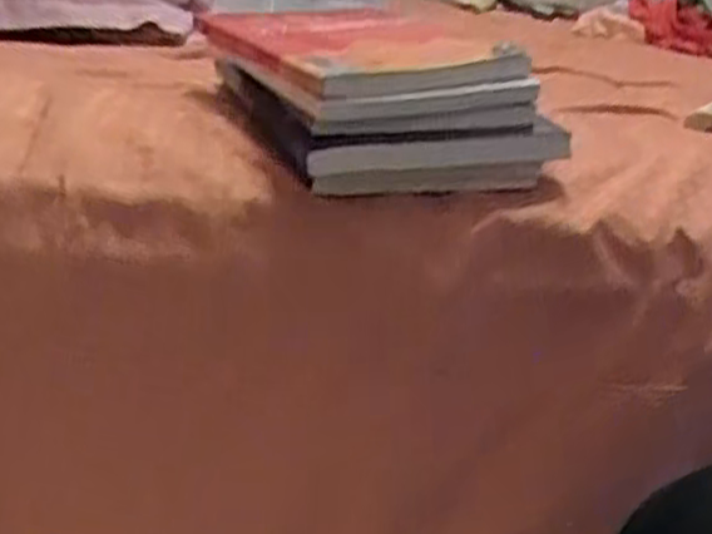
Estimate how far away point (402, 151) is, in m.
0.543
